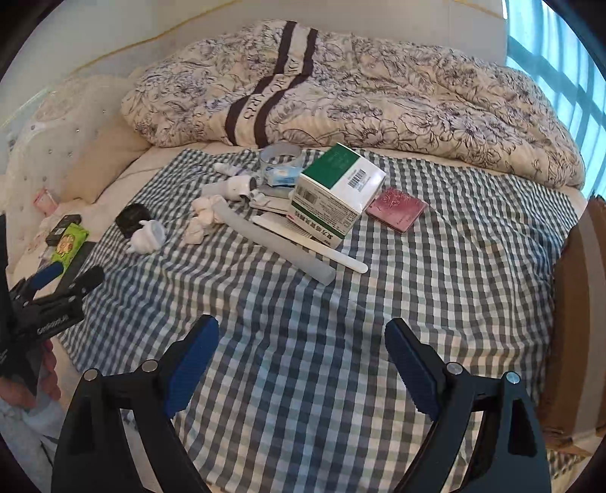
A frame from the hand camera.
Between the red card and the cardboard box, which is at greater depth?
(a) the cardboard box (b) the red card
b
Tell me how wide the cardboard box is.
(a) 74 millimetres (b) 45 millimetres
a
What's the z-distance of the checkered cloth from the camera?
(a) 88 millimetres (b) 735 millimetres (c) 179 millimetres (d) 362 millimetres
c
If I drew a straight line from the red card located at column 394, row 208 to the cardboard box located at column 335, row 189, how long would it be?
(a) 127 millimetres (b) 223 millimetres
a
